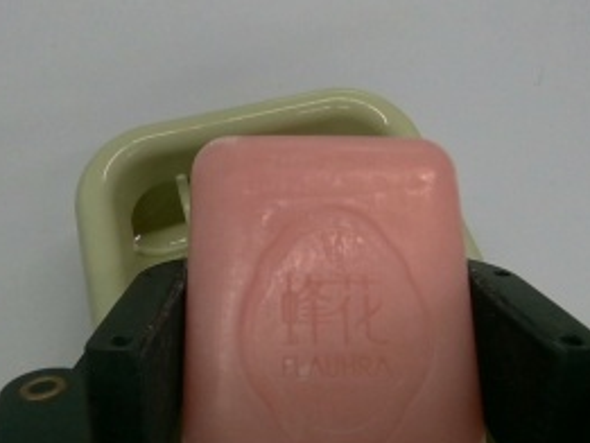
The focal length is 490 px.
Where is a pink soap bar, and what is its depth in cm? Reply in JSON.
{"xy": [333, 430], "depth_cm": 6.8}
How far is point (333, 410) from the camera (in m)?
0.07
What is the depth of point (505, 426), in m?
0.07
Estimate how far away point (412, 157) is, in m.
0.08
